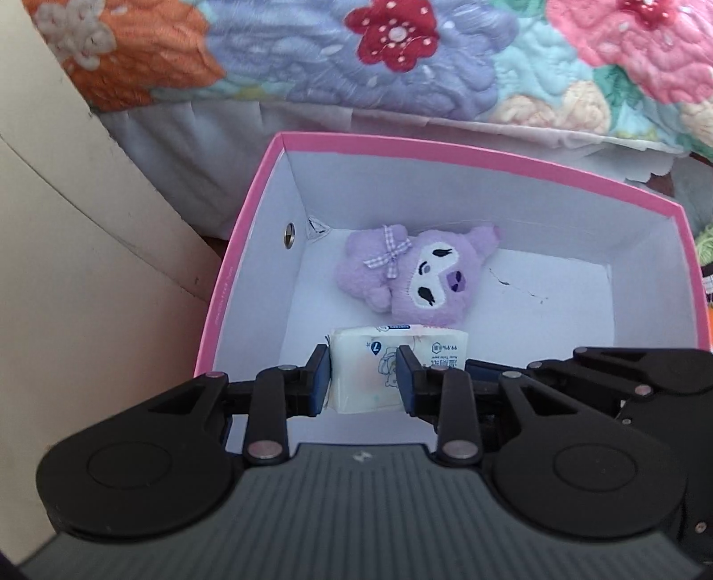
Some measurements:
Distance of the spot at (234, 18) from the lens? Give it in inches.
4.0
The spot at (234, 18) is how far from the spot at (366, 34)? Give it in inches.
2.3
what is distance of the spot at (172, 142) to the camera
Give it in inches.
6.9
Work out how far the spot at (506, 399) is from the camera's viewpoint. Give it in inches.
3.1
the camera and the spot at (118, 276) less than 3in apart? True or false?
False.
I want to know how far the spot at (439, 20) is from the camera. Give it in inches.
4.8
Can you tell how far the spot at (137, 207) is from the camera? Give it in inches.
4.7
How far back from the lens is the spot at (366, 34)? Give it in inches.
4.8
